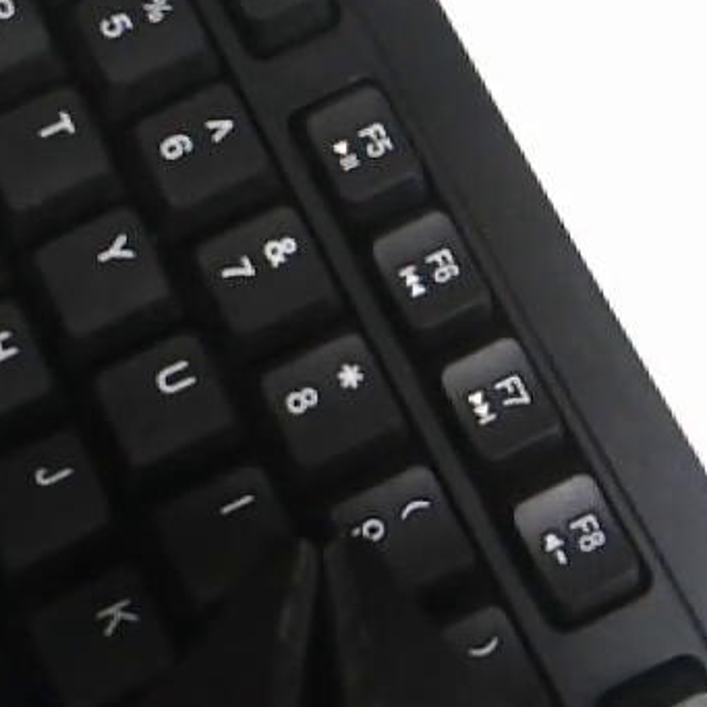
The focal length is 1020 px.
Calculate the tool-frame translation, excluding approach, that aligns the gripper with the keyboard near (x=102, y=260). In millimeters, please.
left by 28mm, then up by 41mm
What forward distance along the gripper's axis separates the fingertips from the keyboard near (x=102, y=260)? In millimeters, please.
31mm
